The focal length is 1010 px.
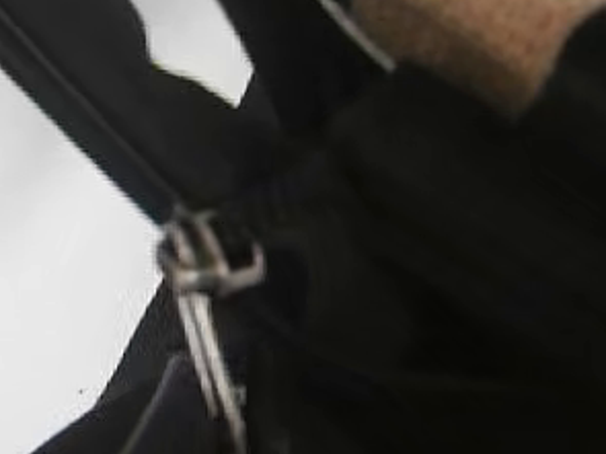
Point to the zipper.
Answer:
(21, 50)

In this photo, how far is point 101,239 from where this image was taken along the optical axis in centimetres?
33.3

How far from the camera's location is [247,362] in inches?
4.40

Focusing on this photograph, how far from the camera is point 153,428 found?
0.316 ft

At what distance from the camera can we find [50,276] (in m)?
0.338

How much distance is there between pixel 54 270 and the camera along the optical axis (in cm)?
33.7

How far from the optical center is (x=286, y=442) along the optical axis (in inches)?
3.70

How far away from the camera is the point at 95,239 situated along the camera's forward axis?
0.334 meters

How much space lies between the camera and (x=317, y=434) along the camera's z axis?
96 mm
